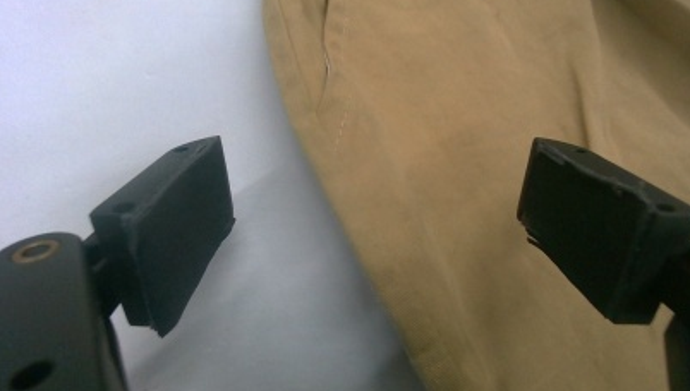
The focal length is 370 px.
Which of the spot at pixel (253, 287) and the spot at pixel (112, 242) is the camera farther from? Answer in JSON.
=> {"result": "spot at pixel (253, 287)"}
Which of the spot at pixel (577, 95) and the spot at pixel (457, 311) is the camera farther from? Answer in JSON.
=> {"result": "spot at pixel (577, 95)"}
Estimate depth: the spot at pixel (543, 81). I need it in centimeters. Answer in JSON.
=> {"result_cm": 13.4}
What's the range from the camera to the spot at pixel (189, 110) in centimeters? Answer in JSON.
=> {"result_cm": 12.1}
please estimate depth for the spot at pixel (421, 93)
I need it in centimeters. Answer in JSON.
=> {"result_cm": 13.0}
How long would a straight line from the spot at pixel (577, 95) to the spot at pixel (457, 311) be in centimeters? Answer in JSON.
=> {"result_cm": 9.2}
